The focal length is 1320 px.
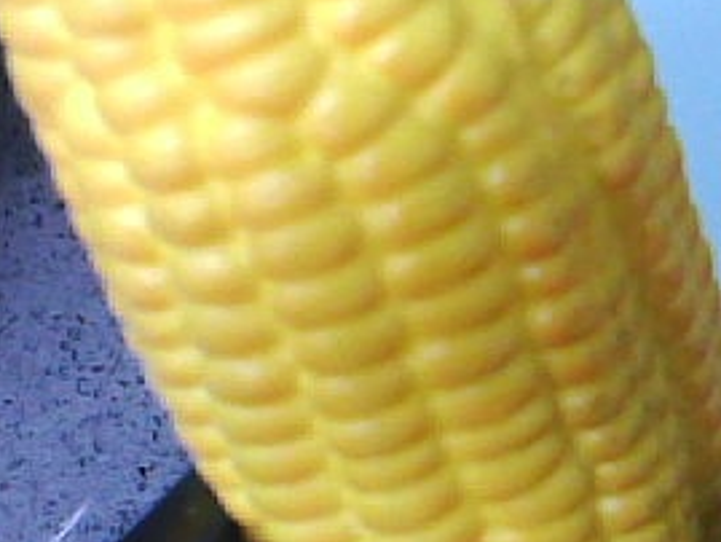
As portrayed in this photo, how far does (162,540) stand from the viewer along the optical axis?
0.101m

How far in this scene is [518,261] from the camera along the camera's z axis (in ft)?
0.307

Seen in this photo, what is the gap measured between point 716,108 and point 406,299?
0.639 feet

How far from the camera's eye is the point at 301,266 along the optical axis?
0.092m

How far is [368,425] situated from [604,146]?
2.7cm

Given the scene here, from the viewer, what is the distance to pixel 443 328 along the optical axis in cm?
9.3

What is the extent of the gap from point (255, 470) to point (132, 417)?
0.190 m

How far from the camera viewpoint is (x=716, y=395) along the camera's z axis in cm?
10.9

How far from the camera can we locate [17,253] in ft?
0.999

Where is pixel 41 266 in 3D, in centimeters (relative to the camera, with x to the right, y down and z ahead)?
(-6.9, -0.1, 30.2)

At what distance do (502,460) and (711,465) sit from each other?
0.074ft

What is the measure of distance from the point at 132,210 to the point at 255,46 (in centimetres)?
1.6

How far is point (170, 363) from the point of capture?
101 millimetres

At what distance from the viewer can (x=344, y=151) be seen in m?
0.089

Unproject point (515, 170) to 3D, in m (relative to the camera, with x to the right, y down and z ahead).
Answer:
(0.011, -0.007, 0.092)

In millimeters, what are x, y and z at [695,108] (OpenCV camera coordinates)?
(69, -34, 272)

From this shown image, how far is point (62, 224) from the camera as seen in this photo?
304 millimetres
